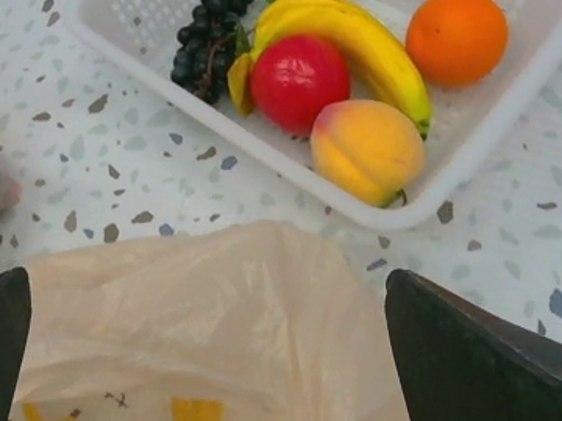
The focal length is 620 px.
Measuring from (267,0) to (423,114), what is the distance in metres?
0.225

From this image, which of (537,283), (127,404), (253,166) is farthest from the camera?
(253,166)

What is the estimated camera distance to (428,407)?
12.4cm

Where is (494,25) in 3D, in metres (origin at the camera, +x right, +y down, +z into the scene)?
(0.159, -0.139, 0.481)

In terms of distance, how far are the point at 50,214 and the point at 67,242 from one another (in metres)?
0.035

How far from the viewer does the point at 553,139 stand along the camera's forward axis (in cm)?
51.9

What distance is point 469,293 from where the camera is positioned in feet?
1.552

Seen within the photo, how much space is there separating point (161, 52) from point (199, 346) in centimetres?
33.5

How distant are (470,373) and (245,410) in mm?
318

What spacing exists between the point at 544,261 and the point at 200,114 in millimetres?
277

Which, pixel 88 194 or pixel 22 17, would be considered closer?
pixel 88 194

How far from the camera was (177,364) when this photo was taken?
355 millimetres

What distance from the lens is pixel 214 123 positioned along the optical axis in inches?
16.95

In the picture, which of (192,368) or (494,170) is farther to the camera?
(494,170)

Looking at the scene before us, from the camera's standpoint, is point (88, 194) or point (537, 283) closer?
point (537, 283)

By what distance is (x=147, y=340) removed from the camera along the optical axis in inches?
13.95

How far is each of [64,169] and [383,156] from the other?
29.3 cm

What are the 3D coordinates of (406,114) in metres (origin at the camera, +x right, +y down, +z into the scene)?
(0.092, -0.071, 0.468)

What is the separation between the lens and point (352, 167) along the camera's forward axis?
44.4cm

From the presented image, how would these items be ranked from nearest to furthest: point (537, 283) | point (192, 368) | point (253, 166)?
point (192, 368), point (537, 283), point (253, 166)

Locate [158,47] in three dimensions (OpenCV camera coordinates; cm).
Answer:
(-11.9, -15.8, 58.4)

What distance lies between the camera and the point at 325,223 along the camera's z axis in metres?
0.507

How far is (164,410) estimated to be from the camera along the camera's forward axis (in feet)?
1.343
